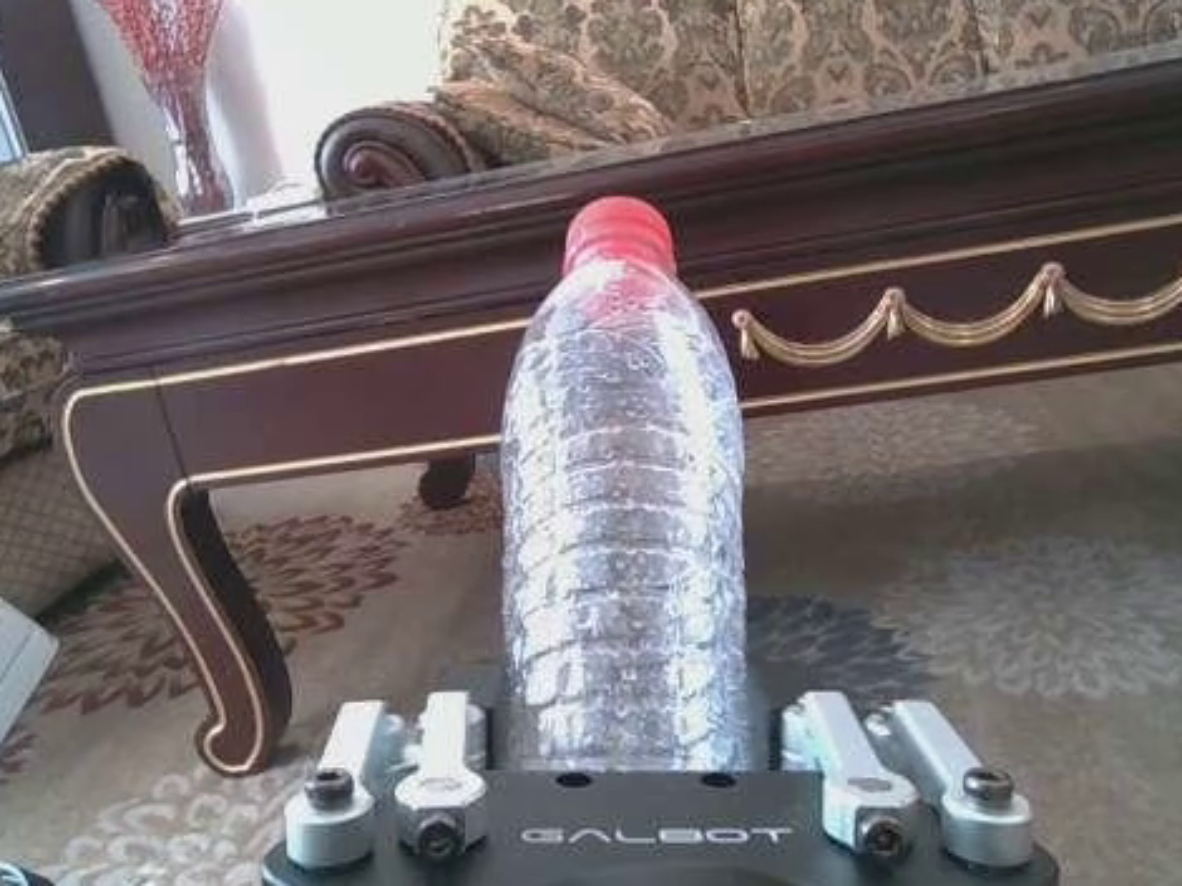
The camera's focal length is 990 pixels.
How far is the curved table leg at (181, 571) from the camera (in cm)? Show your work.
Physical span ≈ 40.3 cm
Edges: (100, 389), (267, 764)
Span in pixels = √((267 − 100)² + (764 − 389)²) = 411 px
Depth = focal length × physical span ÷ span in pixels = 990 × 40.3 ÷ 411 = 97.1 cm
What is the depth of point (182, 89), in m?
2.766
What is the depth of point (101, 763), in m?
1.067
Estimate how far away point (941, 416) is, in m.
1.592
